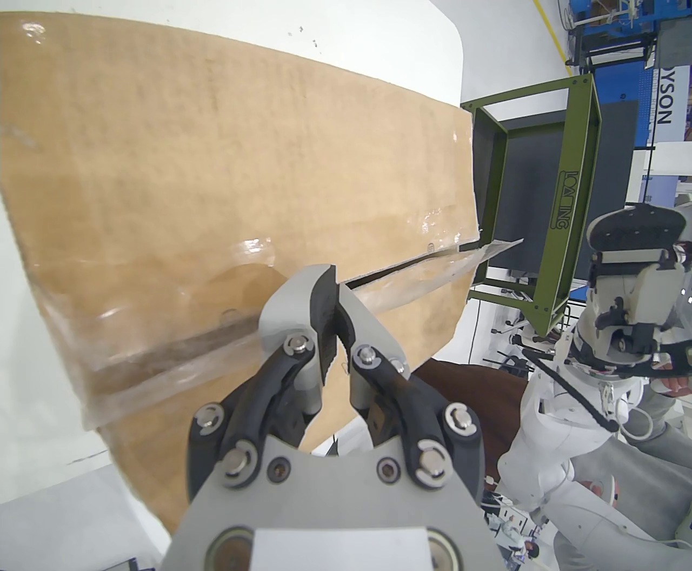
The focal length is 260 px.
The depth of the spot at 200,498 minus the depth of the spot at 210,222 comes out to -52 mm.
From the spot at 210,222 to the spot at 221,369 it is 66 mm.
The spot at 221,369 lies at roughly 118 mm from the camera.
